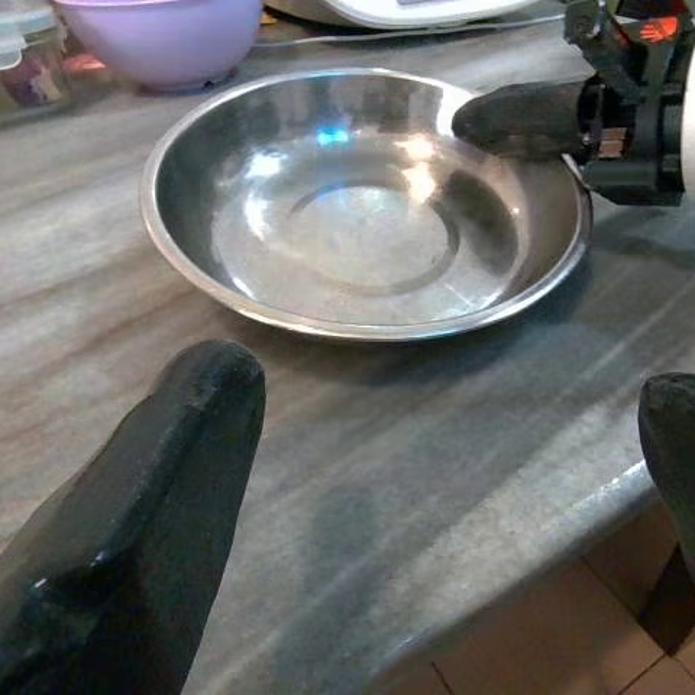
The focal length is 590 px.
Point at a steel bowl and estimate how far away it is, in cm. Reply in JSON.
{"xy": [319, 201], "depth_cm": 25.1}
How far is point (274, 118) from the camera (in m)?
0.251
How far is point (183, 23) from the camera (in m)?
0.361
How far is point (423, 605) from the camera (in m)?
0.132
